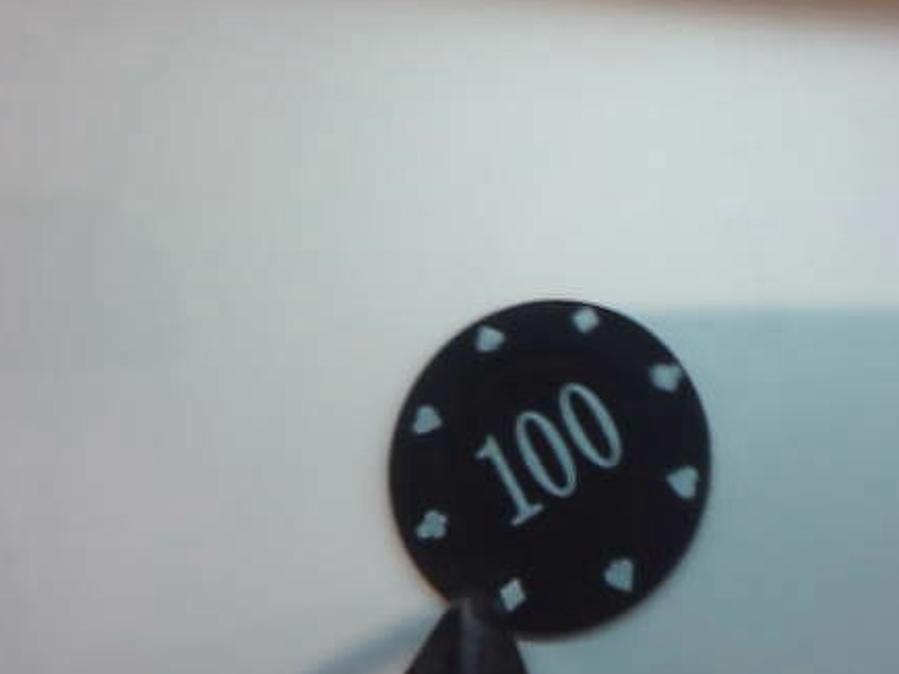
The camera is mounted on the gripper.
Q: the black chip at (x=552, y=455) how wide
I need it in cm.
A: 3.8
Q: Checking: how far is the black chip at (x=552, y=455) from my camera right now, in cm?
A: 11.2
